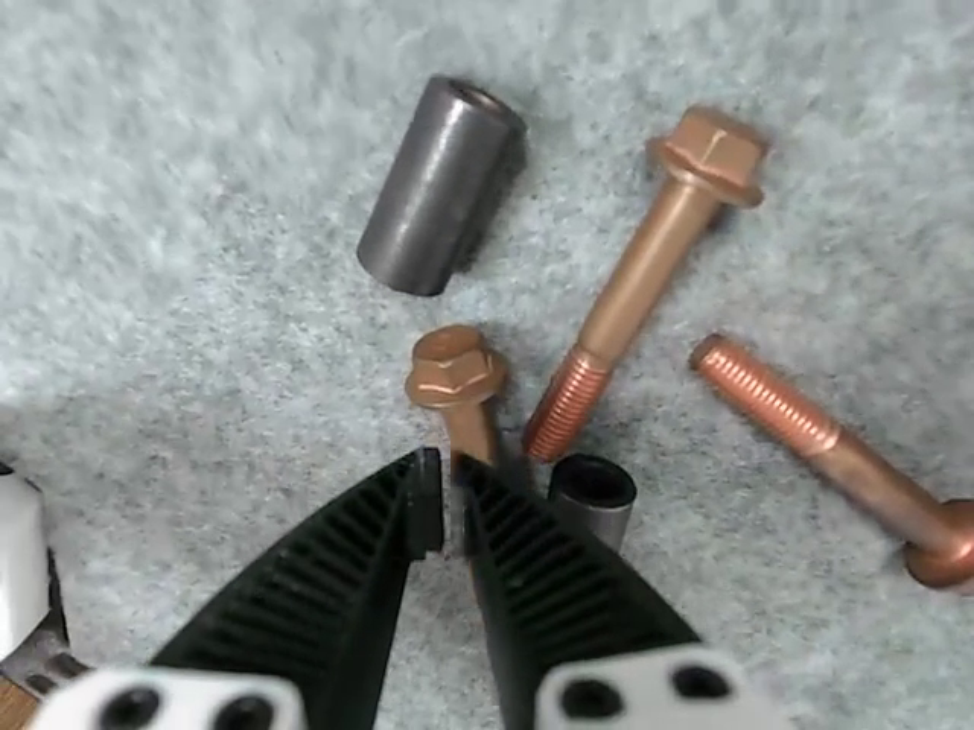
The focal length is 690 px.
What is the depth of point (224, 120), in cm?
12.3
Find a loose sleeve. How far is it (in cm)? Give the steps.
Position in the image: (442, 184)
Endpoints: (401, 291), (486, 93)
Apparent size = sqrt((486 - 401)^2 + (291 - 93)^2) = 215 px
Real size ≈ 3.6 cm
Distance = focal length * real size / apparent size = 690 * 3.6 / 215 = 11.6 cm
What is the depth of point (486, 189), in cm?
11.6
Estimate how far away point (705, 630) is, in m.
0.175
